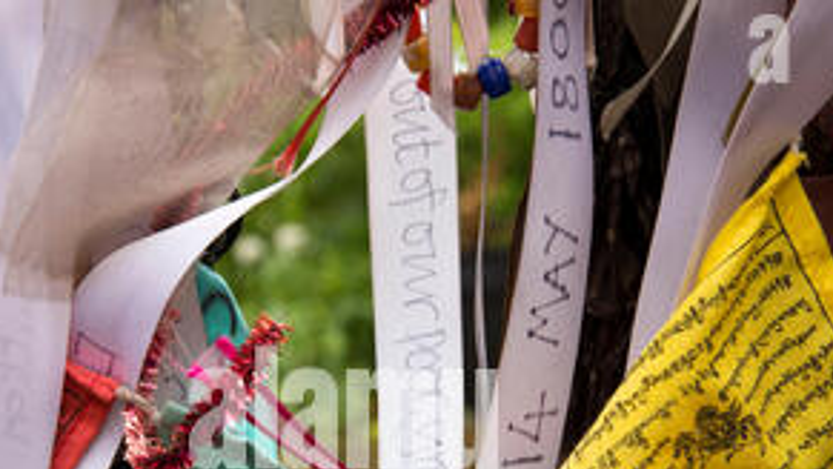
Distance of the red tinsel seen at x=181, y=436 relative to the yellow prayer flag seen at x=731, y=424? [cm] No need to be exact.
18
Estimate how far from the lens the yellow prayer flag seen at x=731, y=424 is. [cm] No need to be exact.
75
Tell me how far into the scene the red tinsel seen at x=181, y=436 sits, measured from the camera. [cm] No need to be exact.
76
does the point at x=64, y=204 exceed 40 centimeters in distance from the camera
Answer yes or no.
Yes
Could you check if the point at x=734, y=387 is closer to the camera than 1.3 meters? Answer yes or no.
Yes
